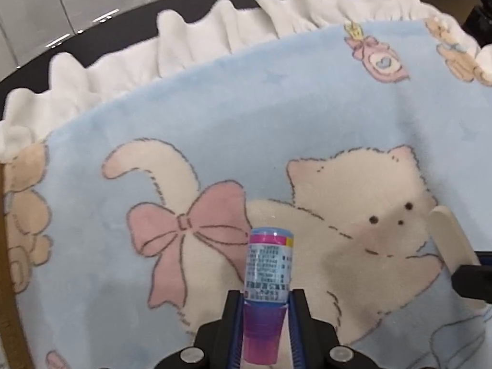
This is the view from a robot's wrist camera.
How should the cream stick at pixel (450, 236) be displaced, using the camera's left/right, up/down and forward/back directions, so that it sits where the small tube at pixel (269, 270) is? Measure in cm. Positive means right and down and forward. -> (-9.5, 1.2, -1.6)
With an aperture of 0.8 cm, is the gripper too narrow for the small tube at pixel (269, 270)? (Y/N) -> Y.
